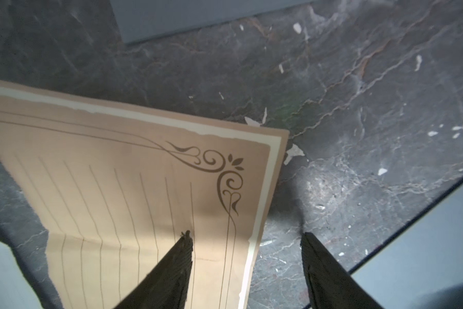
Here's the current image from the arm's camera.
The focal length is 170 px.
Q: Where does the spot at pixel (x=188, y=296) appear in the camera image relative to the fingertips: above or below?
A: below
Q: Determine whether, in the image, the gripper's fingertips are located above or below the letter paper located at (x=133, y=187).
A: below
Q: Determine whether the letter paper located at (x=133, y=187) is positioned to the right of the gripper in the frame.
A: no
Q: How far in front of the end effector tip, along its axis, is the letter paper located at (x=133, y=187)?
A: 1.2 centimeters
